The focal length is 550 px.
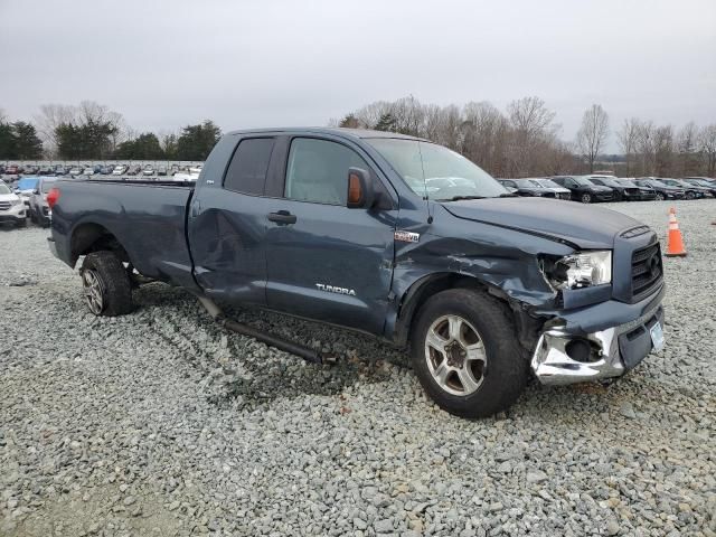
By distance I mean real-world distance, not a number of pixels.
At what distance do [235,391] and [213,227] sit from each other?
1.43 metres

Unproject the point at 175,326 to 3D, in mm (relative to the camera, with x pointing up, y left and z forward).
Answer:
(-588, 1865, 5570)

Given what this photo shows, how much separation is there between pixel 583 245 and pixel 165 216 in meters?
3.65

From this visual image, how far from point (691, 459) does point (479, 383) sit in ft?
4.01

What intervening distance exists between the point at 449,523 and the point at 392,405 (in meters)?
1.20

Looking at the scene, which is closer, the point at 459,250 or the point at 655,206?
the point at 459,250

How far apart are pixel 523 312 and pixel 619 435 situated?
989mm

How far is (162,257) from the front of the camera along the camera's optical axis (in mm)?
5195

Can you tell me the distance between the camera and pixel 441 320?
350 centimetres

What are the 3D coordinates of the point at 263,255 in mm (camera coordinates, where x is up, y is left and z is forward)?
(102, 748, 4320)

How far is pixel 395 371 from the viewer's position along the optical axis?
14.2ft

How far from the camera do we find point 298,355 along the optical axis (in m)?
4.45

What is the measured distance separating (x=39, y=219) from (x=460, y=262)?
18.1m

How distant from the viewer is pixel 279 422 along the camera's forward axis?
11.8ft

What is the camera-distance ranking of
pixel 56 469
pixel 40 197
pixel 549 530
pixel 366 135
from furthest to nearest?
pixel 40 197, pixel 366 135, pixel 56 469, pixel 549 530

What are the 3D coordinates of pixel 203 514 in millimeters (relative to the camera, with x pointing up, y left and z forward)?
(-1234, 778, 2744)

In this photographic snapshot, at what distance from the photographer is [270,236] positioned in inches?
167

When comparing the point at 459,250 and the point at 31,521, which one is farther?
the point at 459,250

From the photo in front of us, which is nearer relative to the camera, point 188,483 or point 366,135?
point 188,483

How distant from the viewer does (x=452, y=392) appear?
3520 millimetres

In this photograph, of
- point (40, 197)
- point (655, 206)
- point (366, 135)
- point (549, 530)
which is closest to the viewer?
point (549, 530)

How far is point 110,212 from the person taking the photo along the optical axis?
5578 mm

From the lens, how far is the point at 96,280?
583cm
